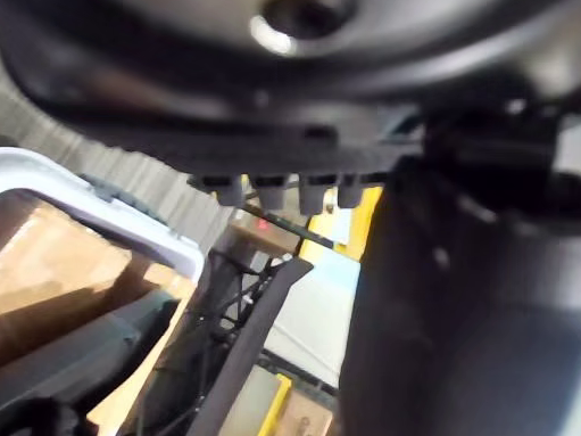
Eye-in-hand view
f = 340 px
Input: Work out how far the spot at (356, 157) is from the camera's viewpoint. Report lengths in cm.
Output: Approx. 6.6 cm.
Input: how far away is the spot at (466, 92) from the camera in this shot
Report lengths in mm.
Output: Approx. 48 mm.
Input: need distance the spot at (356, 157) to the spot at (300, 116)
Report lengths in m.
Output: Approx. 0.019 m.
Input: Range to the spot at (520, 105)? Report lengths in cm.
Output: Approx. 5.0 cm.
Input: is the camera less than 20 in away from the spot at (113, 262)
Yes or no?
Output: Yes.
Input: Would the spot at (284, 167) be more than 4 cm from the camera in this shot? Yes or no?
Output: Yes.
